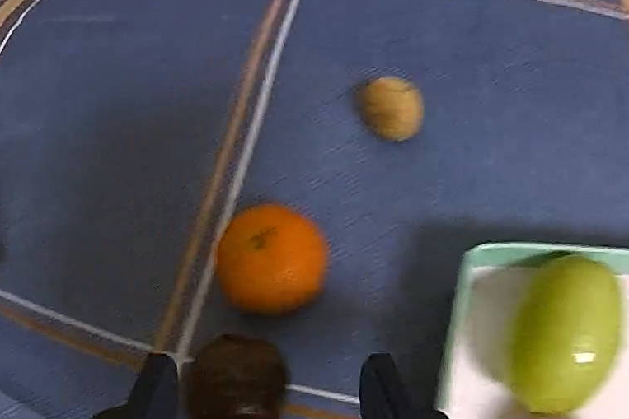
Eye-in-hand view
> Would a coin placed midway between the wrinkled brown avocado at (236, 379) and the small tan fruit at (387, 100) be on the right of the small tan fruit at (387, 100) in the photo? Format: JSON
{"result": "no"}
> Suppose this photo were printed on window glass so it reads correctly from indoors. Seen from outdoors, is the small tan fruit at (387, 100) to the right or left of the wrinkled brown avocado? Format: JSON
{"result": "left"}
